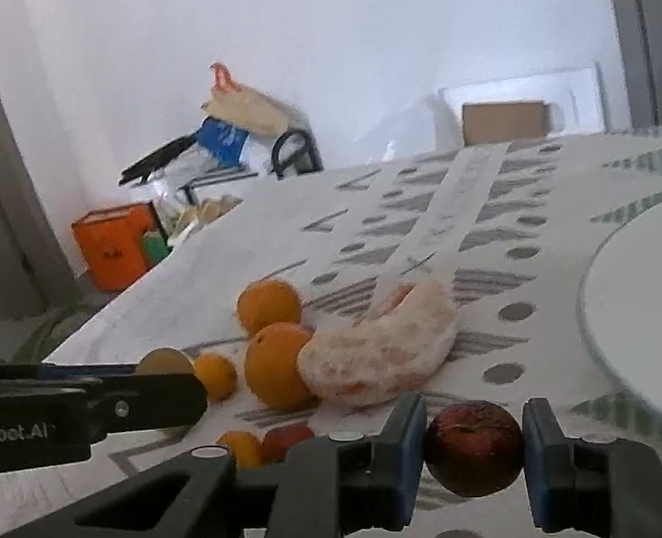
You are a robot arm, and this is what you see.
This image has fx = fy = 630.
What depth would a depth sensor at the camera report for the point at (311, 531) in m? No need to be exact. Use a full sentence.
Answer:
The range from the camera to the point at (311, 531) is 0.07 m.
Which one is more distant from the lens: the point at (119, 135) or the point at (315, 246)? Use a full sentence.
Answer:
Of the two, the point at (119, 135) and the point at (315, 246), the farther is the point at (119, 135).
Not the pixel distance, the real one: how far is the point at (9, 102) from the point at (380, 491) in m? No need to be exact. Use a full sentence.
Answer:
The point at (9, 102) and the point at (380, 491) are 2.86 m apart.
Quick check: how far is the point at (601, 113) from the point at (449, 341) in m? No need to be exact. Use a full sentence.
Answer:
The segment joining the point at (601, 113) and the point at (449, 341) has a length of 1.49 m.
How far does the point at (601, 113) lie from the point of view of this shot in m? No need to be exact. Use a full sentence.
Answer:
The camera sees the point at (601, 113) at a depth of 1.55 m.
